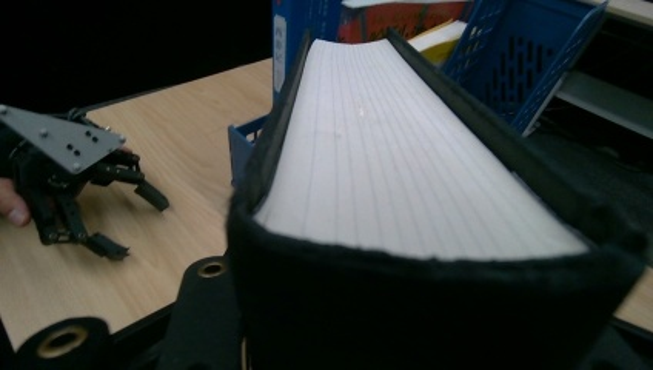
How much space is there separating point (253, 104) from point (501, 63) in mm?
392

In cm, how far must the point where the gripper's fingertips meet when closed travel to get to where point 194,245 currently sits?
31.7

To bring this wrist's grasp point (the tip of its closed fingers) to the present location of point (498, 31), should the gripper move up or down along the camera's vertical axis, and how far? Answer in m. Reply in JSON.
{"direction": "up", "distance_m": 0.179}

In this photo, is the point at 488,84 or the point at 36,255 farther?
the point at 488,84

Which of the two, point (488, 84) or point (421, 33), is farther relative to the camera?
point (488, 84)

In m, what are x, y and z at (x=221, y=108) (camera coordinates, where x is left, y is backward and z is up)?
(0.179, -0.572, 0.130)

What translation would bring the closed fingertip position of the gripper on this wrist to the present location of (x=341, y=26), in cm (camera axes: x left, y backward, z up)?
(-0.5, -19.1, 15.0)

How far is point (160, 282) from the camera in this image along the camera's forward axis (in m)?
0.34

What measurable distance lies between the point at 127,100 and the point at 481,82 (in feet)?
1.78

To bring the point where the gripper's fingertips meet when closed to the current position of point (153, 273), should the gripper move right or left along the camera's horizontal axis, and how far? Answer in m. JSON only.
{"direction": "left", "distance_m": 0.190}

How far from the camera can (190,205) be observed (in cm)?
41.9

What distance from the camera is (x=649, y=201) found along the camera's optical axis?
1640 millimetres

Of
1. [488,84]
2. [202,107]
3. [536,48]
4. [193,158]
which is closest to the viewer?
[536,48]

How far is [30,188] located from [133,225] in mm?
103

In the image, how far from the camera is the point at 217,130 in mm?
531

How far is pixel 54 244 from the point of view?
1.178 ft

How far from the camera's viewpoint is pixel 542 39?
35.2 cm

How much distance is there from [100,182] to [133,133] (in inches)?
6.43

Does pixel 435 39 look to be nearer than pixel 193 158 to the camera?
Yes

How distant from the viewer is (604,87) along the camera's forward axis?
1.62 metres

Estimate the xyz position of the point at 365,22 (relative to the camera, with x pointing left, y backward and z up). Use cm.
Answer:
(-3.7, -30.7, 14.9)

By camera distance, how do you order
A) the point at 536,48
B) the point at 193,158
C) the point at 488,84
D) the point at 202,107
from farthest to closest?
1. the point at 202,107
2. the point at 193,158
3. the point at 488,84
4. the point at 536,48

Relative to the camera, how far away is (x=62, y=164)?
281 millimetres

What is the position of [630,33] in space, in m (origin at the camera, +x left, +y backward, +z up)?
(-1.397, -1.530, 0.695)

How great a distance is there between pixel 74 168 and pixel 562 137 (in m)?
2.27

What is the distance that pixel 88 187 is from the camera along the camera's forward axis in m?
0.42

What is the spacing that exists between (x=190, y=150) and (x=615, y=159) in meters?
2.26
